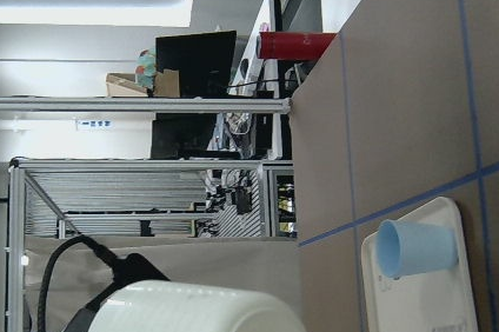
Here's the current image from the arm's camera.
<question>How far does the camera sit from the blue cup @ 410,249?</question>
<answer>26.9 in</answer>
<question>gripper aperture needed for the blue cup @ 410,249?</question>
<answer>2.6 in</answer>
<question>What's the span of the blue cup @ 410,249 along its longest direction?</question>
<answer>4.0 in</answer>
